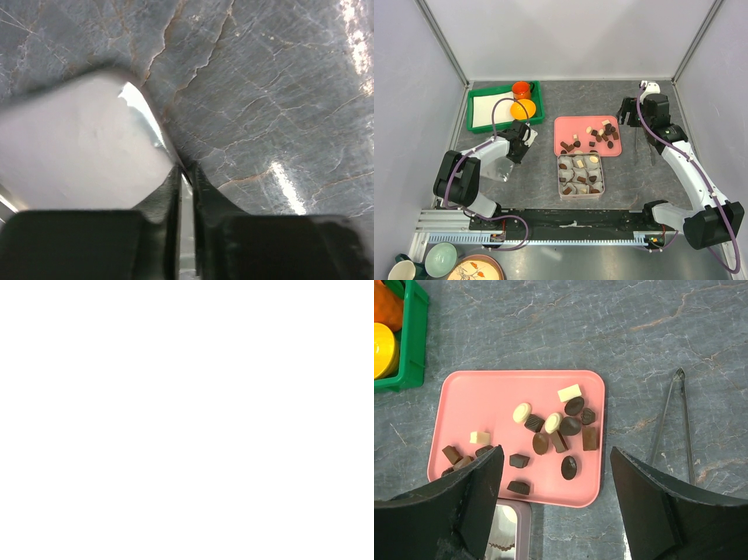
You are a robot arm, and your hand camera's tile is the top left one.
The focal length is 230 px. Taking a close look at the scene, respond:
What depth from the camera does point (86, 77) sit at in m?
0.125

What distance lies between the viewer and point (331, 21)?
9.2 centimetres

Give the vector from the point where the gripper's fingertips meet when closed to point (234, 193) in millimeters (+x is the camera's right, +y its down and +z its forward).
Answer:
(33, 17, 9)

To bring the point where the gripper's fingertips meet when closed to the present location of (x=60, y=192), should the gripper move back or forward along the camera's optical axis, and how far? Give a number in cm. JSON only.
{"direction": "forward", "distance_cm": 3.4}

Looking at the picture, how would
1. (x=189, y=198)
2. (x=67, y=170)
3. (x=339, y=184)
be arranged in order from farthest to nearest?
(x=67, y=170)
(x=339, y=184)
(x=189, y=198)

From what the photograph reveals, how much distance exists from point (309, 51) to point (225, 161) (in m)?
0.075

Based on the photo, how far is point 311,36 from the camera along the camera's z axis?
96mm

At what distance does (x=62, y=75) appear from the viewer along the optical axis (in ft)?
0.417

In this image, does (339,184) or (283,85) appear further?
(339,184)

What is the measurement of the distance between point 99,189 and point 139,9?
130mm

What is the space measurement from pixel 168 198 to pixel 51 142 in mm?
110

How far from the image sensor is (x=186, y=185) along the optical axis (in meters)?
0.106

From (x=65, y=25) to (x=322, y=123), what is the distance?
138 millimetres

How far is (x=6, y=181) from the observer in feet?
0.612

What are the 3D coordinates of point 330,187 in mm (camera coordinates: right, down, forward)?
(87, 30, 142)

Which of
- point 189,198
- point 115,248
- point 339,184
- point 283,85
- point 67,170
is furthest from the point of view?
point 67,170

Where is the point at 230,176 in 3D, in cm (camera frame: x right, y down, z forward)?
(2.6, 2.4, 15.0)

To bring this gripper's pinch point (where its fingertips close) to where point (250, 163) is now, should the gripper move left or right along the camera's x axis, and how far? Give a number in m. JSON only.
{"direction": "right", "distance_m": 0.039}

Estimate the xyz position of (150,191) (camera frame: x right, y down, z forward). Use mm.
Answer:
(-29, 37, 167)

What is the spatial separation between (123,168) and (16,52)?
0.296ft

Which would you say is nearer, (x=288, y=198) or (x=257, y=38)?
(x=257, y=38)

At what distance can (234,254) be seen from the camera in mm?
30

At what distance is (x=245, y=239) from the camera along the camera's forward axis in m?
0.031

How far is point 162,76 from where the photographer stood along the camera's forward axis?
0.118m

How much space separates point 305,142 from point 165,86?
3.24 inches

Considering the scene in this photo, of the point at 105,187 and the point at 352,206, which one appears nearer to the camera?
the point at 352,206

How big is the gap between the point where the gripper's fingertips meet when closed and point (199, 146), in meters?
0.019
